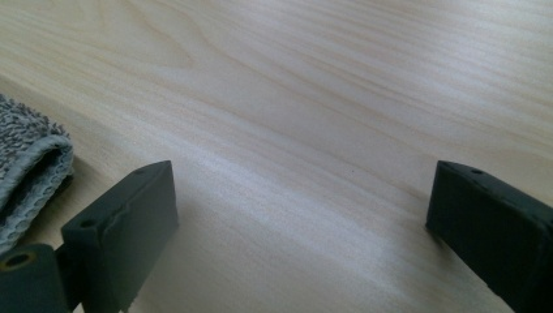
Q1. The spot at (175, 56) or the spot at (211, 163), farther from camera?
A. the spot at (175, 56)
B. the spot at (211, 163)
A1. A

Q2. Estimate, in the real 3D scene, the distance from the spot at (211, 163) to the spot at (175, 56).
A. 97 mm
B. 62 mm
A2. B

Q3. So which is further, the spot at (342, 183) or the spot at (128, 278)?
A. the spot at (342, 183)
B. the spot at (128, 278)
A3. A

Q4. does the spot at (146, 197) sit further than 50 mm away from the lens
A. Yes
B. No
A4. A

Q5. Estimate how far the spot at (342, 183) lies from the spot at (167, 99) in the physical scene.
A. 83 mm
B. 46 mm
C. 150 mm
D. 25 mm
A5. A

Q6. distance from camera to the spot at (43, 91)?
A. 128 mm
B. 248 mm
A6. A

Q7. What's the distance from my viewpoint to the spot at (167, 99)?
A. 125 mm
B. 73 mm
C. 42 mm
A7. A

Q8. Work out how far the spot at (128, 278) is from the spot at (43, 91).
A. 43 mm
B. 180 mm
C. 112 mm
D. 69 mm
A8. C

